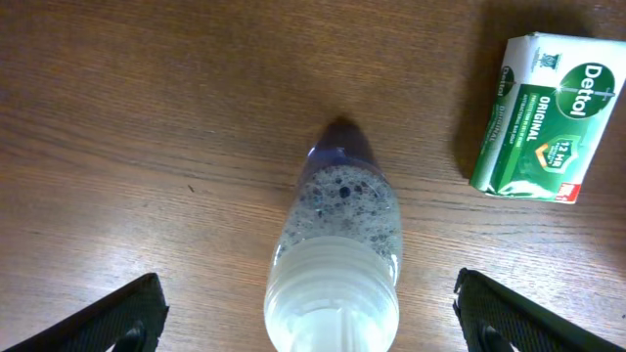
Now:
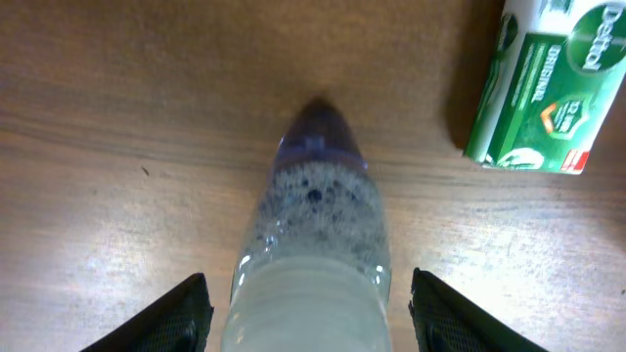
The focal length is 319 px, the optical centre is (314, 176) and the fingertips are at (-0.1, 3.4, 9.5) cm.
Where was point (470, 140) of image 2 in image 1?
[475, 171]
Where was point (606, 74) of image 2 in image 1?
[591, 119]
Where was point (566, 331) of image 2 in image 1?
out of view
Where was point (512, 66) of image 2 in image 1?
[510, 110]
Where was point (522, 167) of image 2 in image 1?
[521, 196]
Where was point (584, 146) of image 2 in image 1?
[575, 179]
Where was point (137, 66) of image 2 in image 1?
[192, 101]
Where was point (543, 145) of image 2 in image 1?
[538, 177]
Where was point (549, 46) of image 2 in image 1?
[540, 95]
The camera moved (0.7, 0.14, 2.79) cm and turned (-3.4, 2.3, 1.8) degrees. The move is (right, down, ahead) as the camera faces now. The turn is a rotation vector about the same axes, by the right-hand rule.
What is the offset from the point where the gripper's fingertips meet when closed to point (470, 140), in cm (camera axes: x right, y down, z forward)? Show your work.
In image 1: (475, 171)
Lens distortion: small
With the camera's turn undone = (475, 171) rotated by (3.4, -2.3, -1.8) degrees = (459, 148)
Parallax in x = 459 - 470 = -11 px
Pixels from centre = 459 - 314 = 145 px
Depth = (focal length × move right - pixels from centre × move ahead) / parallax = (319 × 0.7 - 145 × 2.79) / (-11) = (223.3 - 404.55) / (-11) = -181.25 / (-11) = 16.5 cm
Right of the camera = (x - centre x) × depth / focal length = (470 - 314) × 16.5 / 319 = 8.1 cm
Down from the camera = (y - centre y) × depth / focal length = (140 - 176) × 16.5 / 319 = -1.9 cm
From the fingertips = (right, down, depth) - fingertips = (8.1, -1.9, 16.5) - (-0.1, 3.4, 9.5) = (8.2, -5.3, 7.0) cm
Between the fingers? no
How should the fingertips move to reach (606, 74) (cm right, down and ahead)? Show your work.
In image 1: (591, 119)
Lens distortion: small
With the camera's turn undone = (591, 119) rotated by (3.4, -2.3, -1.8) degrees = (571, 93)
Parallax in x = 571 - 606 = -35 px
Pixels from centre = 571 - 314 = 257 px
Depth = (focal length × move right - pixels from centre × move ahead) / parallax = (319 × 0.7 - 257 × 2.79) / (-35) = (223.3 - 717.03) / (-35) = -493.73 / (-35) = 14.1 cm
Right of the camera ≈ 13.1 cm
Down from the camera ≈ -4.6 cm
From the fingertips = (right, down, depth) - fingertips = (13.1, -4.6, 14.1) - (-0.1, 3.4, 9.5) = (13.2, -8.0, 4.6) cm
Between the fingers? no
